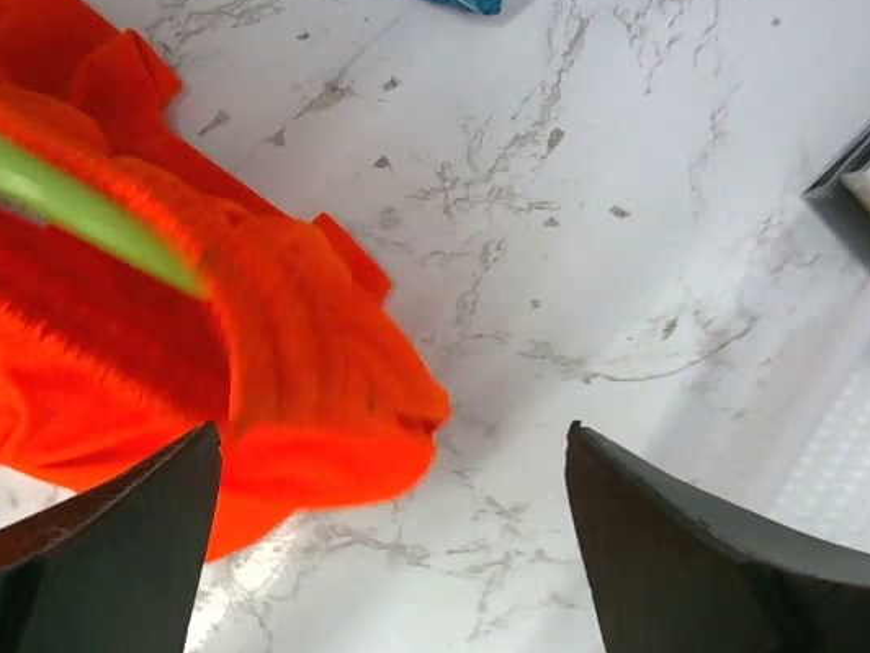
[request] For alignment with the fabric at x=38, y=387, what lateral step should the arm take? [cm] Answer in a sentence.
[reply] The left-right offset of the fabric at x=38, y=387 with respect to the end effector is 17.7 centimetres to the left.
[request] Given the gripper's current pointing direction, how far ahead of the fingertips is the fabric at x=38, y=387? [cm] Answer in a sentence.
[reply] The remaining forward travel before the fingers are even with the fabric at x=38, y=387 is 11.3 centimetres.
